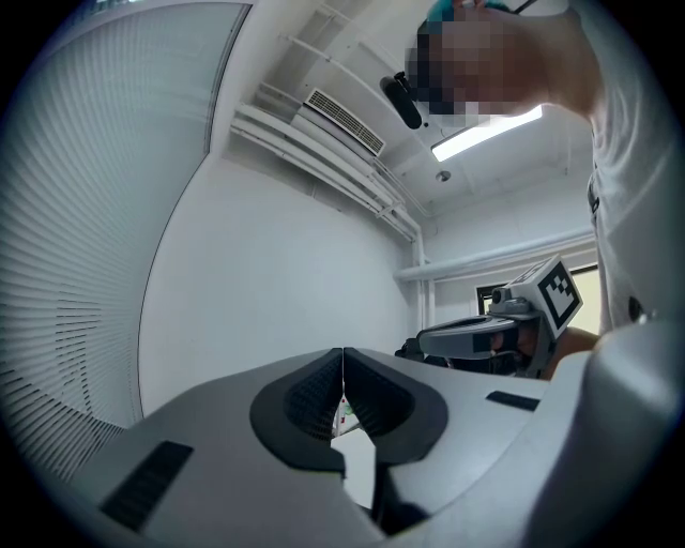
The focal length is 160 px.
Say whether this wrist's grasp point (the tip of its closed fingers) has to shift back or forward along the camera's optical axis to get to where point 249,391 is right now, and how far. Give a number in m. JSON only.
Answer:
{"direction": "back", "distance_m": 0.050}

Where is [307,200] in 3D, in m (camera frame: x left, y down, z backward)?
(0.393, -0.806, -1.694)

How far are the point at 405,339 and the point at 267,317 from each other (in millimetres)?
2113

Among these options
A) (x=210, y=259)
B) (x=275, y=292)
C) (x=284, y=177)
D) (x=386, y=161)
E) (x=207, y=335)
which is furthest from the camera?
(x=386, y=161)

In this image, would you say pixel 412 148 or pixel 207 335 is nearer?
pixel 207 335

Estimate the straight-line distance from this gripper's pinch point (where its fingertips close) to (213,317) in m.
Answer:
1.276

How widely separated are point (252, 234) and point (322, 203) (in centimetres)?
93.3

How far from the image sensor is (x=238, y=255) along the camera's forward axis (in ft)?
3.767

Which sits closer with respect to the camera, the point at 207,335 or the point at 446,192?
the point at 207,335

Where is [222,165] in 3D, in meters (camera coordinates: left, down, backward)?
(1.112, -0.992, -1.118)

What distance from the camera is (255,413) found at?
1.98 inches

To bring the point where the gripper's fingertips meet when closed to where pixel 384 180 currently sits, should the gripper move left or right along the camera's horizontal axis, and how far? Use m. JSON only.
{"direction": "right", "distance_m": 0.508}

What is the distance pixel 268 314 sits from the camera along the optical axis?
122.3 centimetres

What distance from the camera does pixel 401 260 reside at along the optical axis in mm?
2729

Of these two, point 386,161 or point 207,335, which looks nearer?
point 207,335

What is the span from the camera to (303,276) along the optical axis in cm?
149.9

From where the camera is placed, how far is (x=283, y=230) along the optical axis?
144.7 cm

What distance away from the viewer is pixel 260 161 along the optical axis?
1.385 metres

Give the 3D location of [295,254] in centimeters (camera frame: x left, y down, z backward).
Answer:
(44.5, -17.6, -148.9)

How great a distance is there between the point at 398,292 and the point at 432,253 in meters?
0.841

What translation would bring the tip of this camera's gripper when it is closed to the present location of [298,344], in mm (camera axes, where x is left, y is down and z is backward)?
(403, 577, -1221)

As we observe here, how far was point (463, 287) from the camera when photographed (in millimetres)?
2100

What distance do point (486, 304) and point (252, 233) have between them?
10.288ft

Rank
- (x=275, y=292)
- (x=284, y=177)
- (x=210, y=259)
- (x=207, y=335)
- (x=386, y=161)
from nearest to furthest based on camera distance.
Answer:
(x=207, y=335) < (x=210, y=259) < (x=275, y=292) < (x=284, y=177) < (x=386, y=161)

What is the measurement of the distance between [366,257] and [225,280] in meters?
1.635

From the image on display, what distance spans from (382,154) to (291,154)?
1.293 meters

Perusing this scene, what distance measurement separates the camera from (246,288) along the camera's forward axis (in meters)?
1.149
